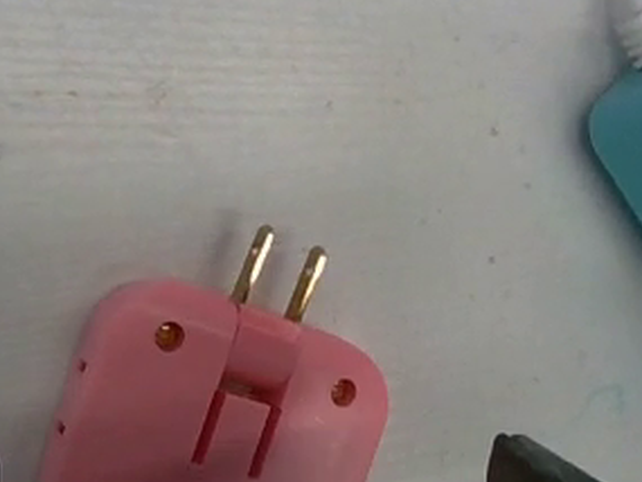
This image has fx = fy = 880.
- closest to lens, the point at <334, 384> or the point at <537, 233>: The point at <334, 384>
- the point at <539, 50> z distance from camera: 21.8 centimetres
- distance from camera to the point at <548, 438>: 22.6 centimetres
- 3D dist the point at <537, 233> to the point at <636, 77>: 4.3 centimetres
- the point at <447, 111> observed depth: 20.7 centimetres
